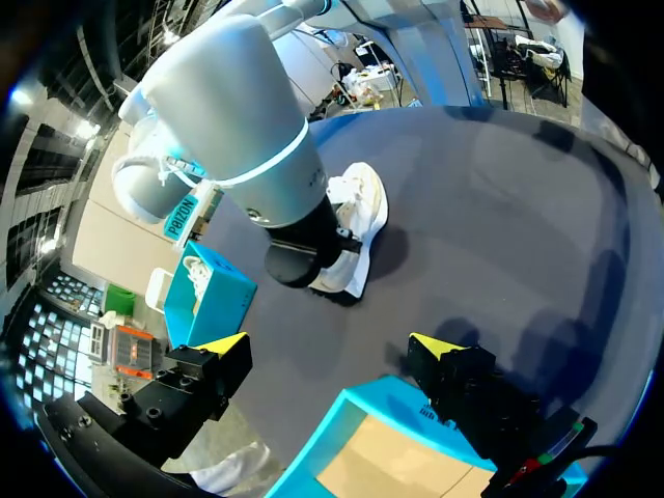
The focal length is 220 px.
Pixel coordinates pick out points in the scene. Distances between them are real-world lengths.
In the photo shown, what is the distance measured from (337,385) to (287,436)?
187mm

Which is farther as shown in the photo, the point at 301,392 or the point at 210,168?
the point at 301,392

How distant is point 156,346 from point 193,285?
347.9 cm

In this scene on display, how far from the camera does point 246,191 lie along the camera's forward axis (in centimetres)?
15.8

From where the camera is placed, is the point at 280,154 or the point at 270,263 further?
the point at 270,263

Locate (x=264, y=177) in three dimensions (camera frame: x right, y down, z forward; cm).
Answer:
(-4.9, -5.6, 15.0)

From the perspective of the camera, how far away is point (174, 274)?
691 mm

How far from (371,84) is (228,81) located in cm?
257.3

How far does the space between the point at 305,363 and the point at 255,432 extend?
10.35 inches

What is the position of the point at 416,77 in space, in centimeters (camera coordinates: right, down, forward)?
(35.4, -72.4, 62.6)

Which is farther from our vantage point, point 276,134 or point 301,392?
point 301,392

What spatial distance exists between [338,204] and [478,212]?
24.7cm

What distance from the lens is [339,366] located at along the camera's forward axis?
1.172ft

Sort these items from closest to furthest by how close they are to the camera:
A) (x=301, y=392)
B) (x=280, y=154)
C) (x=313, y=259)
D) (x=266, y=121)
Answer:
(x=266, y=121), (x=280, y=154), (x=313, y=259), (x=301, y=392)

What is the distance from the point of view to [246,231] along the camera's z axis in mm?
724

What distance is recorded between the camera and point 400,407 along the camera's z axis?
0.629 ft

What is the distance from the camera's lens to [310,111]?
7.790 feet

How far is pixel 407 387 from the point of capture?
0.263 meters

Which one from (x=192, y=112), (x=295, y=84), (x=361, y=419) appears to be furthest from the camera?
(x=295, y=84)

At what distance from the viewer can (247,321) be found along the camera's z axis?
0.547m

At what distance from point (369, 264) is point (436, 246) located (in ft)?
0.417

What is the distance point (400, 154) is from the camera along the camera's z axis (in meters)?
0.459

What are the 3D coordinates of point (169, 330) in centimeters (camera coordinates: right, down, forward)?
(-53.1, 25.2, 55.2)
